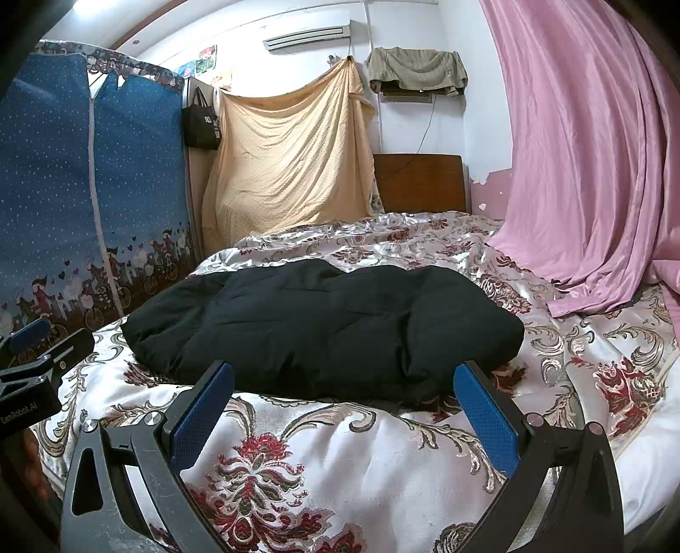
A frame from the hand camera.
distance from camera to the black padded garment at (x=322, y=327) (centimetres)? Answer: The black padded garment at (x=322, y=327) is at a depth of 27.4 centimetres.
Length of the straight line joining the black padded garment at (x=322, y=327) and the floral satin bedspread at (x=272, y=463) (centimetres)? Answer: Measured point to point, the black padded garment at (x=322, y=327) and the floral satin bedspread at (x=272, y=463) are 15.4 centimetres apart.
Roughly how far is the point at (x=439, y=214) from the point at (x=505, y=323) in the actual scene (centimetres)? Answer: The Euclidean distance from the point at (x=439, y=214) to the point at (x=505, y=323) measures 180.8 centimetres.
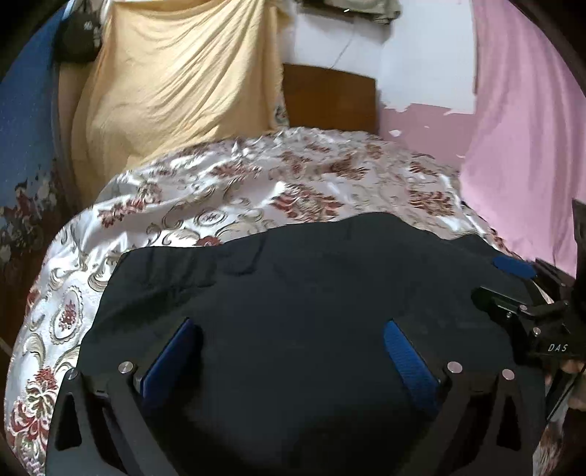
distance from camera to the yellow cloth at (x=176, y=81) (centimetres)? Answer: The yellow cloth at (x=176, y=81) is at a depth of 74.7 centimetres.
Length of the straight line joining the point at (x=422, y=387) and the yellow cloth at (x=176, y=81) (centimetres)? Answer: Measured point to point, the point at (x=422, y=387) and the yellow cloth at (x=176, y=81) are 127.7 centimetres apart.
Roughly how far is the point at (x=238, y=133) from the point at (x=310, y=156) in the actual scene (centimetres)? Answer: The Euclidean distance from the point at (x=238, y=133) to the point at (x=310, y=156) measures 46.9 centimetres.
